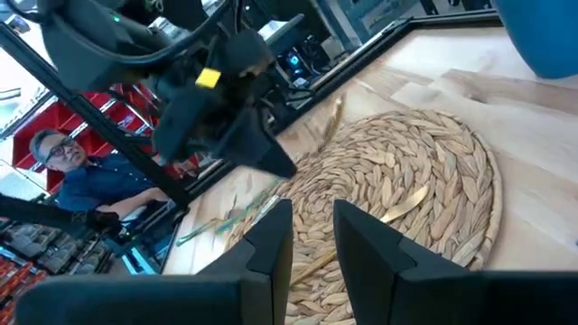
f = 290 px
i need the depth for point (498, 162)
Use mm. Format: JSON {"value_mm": 266}
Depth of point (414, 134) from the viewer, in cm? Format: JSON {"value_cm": 36.1}
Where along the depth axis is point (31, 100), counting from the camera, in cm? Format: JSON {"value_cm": 226.6}
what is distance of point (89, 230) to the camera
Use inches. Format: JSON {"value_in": 29.9}
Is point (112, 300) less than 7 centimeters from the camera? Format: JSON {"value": true}
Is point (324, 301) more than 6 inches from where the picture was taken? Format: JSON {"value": true}
